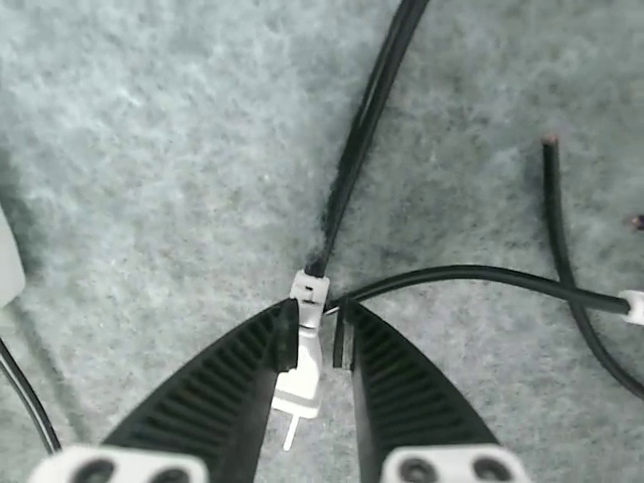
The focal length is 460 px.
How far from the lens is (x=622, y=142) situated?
4.51 inches

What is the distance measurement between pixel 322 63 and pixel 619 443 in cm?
16.1

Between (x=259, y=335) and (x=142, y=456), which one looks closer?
(x=142, y=456)

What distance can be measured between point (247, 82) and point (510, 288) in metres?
0.09

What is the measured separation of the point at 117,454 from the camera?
0.07m

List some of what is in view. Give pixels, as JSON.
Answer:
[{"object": "small white two-prong plug", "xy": [302, 376]}]

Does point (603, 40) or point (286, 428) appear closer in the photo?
point (603, 40)

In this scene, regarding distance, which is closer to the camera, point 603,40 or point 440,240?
point 603,40

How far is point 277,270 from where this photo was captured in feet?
0.44

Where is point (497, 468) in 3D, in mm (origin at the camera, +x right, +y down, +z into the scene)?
(29, 37, 73)

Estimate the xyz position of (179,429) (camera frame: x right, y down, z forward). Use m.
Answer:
(-0.025, 0.035, 0.083)

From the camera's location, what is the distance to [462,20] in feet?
0.34

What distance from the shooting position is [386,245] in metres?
0.13

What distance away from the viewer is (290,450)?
16.5 cm

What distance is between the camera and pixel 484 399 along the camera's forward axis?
152 millimetres

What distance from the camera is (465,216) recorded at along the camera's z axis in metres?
0.12

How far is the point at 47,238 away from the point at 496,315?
13.4cm

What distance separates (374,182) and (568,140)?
0.160ft
